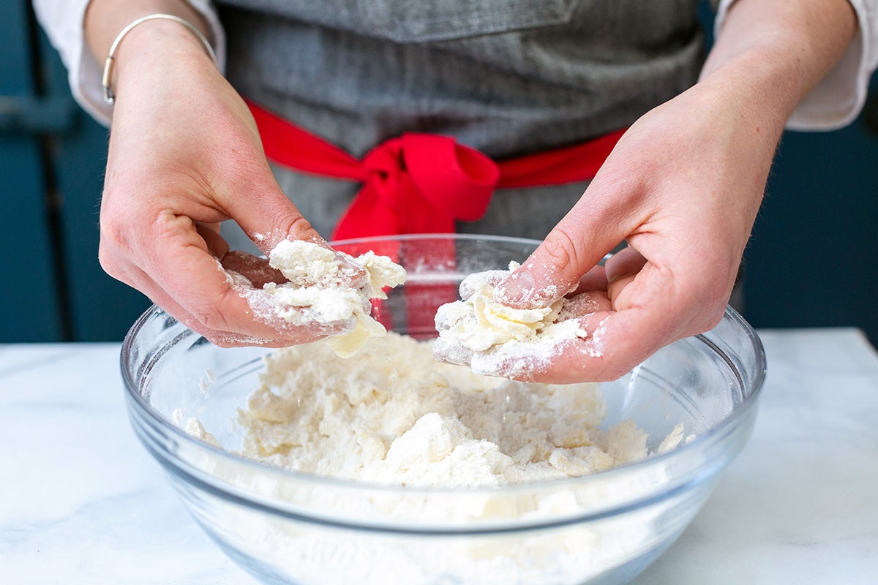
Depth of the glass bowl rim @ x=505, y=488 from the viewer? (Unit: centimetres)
Depth: 43.6 cm.
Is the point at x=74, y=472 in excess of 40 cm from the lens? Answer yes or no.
Yes.
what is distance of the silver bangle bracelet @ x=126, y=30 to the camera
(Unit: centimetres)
It's roughly 62.2 cm from the lens.
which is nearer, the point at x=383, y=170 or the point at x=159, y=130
Pretty sure it's the point at x=159, y=130.
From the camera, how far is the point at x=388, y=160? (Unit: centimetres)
Its depth is about 72.6 cm.
